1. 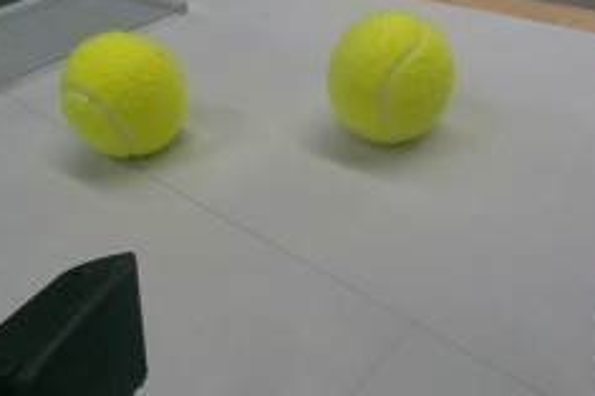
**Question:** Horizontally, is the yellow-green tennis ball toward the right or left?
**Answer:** left

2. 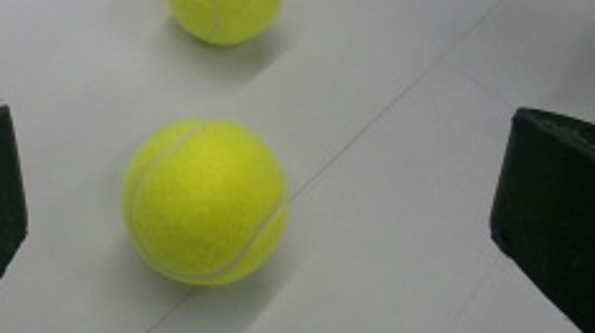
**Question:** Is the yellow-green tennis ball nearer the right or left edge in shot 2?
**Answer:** left

